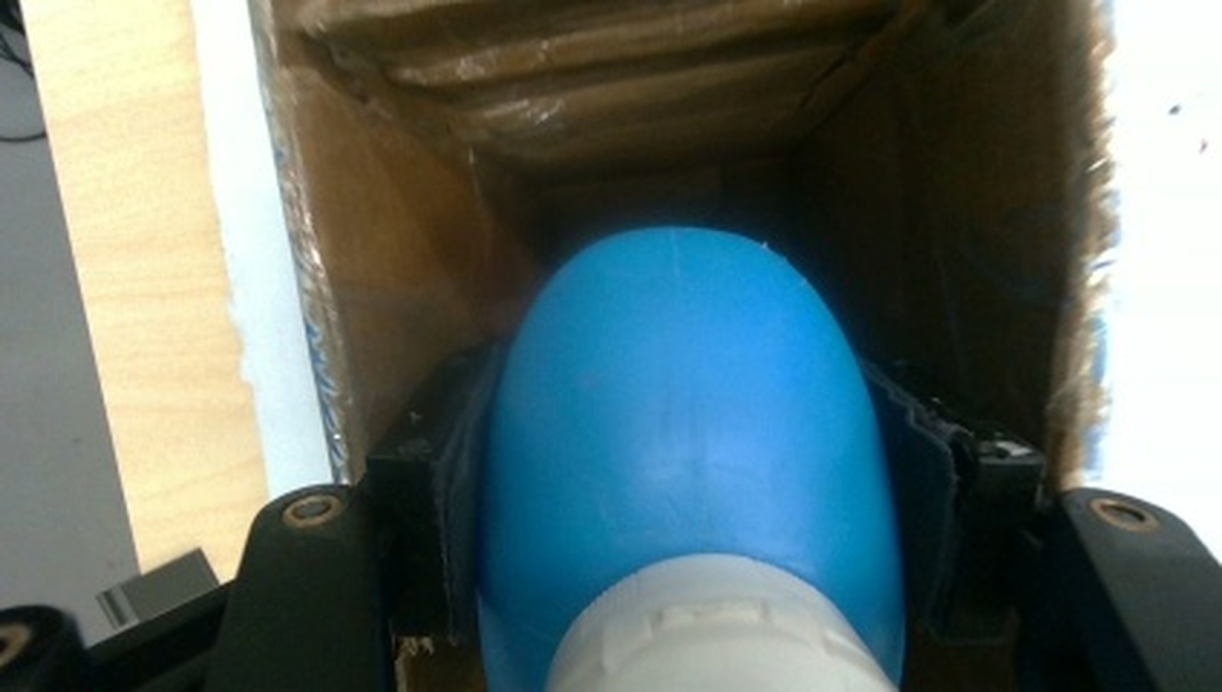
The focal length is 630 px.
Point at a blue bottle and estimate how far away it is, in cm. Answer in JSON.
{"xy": [684, 436], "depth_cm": 7.3}
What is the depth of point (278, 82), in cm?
8.3
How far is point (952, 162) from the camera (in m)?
0.103
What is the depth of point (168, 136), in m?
0.271
